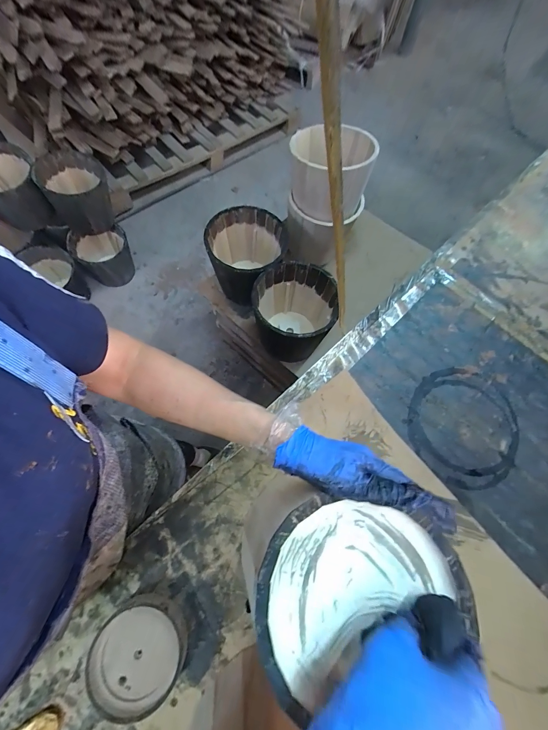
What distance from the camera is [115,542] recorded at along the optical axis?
0.32 metres

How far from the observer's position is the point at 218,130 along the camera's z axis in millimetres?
1612

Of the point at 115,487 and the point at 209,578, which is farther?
the point at 209,578

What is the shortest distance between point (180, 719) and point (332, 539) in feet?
1.08

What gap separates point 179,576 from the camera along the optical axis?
403 mm

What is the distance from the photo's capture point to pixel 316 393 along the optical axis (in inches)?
19.14

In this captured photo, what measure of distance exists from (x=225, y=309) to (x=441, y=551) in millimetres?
813

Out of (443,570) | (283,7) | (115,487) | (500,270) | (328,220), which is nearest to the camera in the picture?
(443,570)

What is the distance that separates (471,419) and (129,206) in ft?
5.31

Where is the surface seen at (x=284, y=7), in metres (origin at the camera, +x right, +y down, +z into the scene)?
(0.053, -1.749, 1.408)

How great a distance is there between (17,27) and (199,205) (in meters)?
0.80

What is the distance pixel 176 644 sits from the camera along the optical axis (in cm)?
35.5

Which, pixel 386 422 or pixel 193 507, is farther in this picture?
pixel 386 422

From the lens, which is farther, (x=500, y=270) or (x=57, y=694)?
(x=500, y=270)

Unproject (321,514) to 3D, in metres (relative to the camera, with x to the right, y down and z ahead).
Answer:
(0.044, 0.137, 0.264)

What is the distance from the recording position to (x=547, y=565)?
41.5cm

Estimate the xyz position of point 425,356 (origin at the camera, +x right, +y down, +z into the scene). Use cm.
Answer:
(27.3, -1.6, 52.1)

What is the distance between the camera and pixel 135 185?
4.480ft

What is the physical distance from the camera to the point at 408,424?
483 millimetres

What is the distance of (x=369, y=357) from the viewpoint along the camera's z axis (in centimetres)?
52.6

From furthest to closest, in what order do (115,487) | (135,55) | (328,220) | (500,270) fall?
(135,55), (328,220), (500,270), (115,487)

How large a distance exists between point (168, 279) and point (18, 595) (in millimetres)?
1409

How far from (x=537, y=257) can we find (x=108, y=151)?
5.143 ft
